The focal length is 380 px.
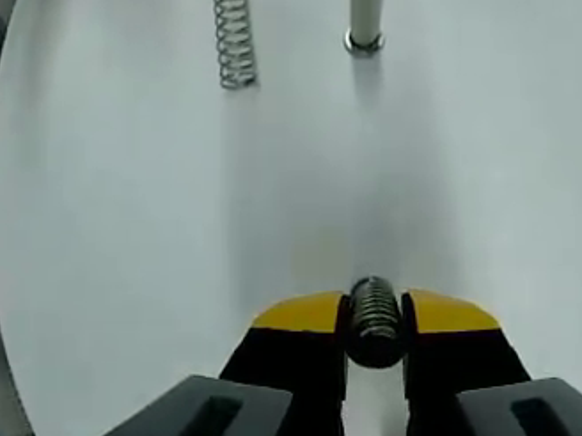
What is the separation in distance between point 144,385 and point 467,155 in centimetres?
17.3

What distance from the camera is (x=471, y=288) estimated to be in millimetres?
133

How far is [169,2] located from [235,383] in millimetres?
167

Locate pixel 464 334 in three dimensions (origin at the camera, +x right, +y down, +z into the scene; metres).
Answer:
(0.039, 0.030, 0.081)

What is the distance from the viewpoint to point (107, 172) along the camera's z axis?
6.22 inches

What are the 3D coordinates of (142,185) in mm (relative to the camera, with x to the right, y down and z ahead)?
(-64, -11, 155)

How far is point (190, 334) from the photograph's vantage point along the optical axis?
15.0 cm

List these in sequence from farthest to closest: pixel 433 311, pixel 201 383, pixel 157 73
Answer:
1. pixel 157 73
2. pixel 433 311
3. pixel 201 383

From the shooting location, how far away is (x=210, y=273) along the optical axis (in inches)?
5.85

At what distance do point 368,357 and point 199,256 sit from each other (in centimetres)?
7.8

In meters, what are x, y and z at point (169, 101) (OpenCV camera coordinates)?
(-0.054, -0.048, 0.153)

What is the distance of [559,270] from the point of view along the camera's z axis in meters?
0.126

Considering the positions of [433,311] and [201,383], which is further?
[433,311]

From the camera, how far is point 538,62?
0.128 meters

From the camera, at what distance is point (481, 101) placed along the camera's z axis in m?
0.132

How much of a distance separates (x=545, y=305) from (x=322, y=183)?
0.105 metres

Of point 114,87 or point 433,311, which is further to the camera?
point 114,87

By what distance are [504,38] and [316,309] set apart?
13.6 centimetres

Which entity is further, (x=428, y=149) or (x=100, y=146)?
(x=100, y=146)

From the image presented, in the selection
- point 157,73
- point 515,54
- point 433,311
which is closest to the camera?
point 433,311

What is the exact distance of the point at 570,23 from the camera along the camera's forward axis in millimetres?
125

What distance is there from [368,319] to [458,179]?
2.62 inches

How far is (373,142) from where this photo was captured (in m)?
0.139
